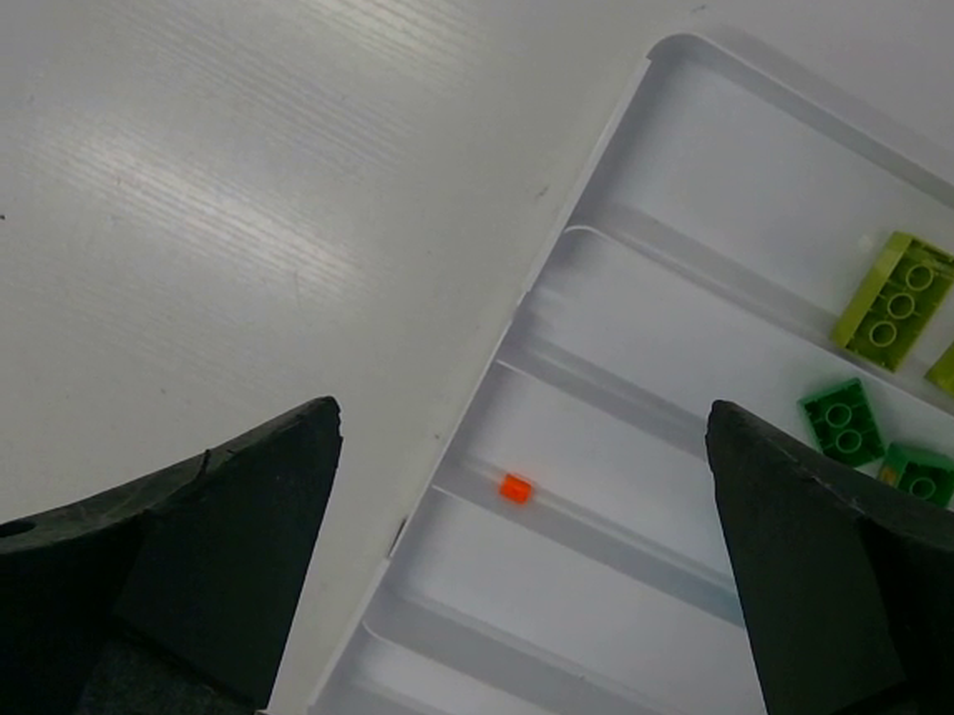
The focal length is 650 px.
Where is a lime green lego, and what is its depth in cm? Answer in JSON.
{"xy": [913, 276], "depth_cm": 32.1}
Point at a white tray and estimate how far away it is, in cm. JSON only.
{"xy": [732, 214], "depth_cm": 33.3}
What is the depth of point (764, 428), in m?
0.118
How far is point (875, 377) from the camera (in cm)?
34.5
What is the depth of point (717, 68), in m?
0.312
